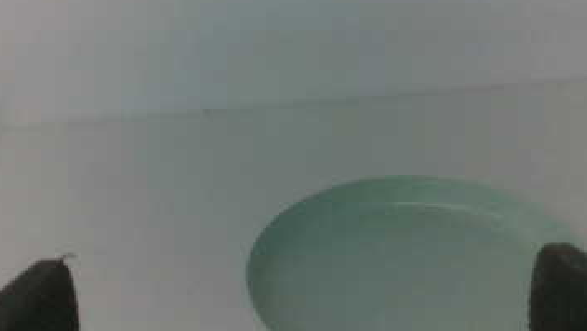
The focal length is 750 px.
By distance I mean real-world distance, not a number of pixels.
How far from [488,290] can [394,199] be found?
97 mm

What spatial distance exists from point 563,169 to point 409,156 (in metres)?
0.11

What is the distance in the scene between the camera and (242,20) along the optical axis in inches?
23.87

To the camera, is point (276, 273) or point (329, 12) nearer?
point (276, 273)

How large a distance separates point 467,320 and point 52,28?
0.39 m

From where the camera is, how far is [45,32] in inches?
23.38

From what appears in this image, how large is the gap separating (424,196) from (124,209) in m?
0.20

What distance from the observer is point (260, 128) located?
61.6 cm

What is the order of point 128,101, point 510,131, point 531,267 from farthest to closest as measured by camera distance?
1. point 128,101
2. point 510,131
3. point 531,267

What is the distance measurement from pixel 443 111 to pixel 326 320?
28.1cm

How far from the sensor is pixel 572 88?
649 mm

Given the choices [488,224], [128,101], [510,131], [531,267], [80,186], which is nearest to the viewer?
[531,267]

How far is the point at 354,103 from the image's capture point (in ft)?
2.13

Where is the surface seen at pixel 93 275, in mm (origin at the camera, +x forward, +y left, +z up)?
(448, 119, -65)

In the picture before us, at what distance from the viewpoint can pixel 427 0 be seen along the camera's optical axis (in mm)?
615

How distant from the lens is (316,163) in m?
0.56

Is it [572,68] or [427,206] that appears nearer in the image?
[427,206]

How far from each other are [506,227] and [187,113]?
29.9 centimetres

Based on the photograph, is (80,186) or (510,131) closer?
(80,186)

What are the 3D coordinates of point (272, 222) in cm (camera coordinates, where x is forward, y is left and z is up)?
(45.2, 1.3, -3.4)

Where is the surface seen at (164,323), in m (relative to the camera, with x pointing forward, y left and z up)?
(0.406, 0.069, -0.084)

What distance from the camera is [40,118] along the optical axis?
0.63 metres

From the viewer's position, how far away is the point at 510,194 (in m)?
0.47
